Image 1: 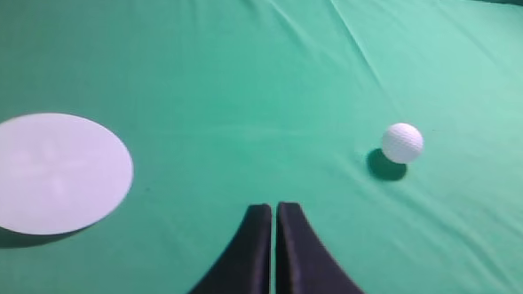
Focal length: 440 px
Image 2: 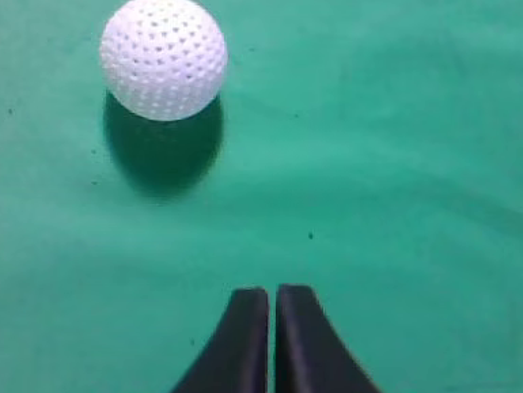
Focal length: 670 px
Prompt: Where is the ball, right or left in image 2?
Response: left

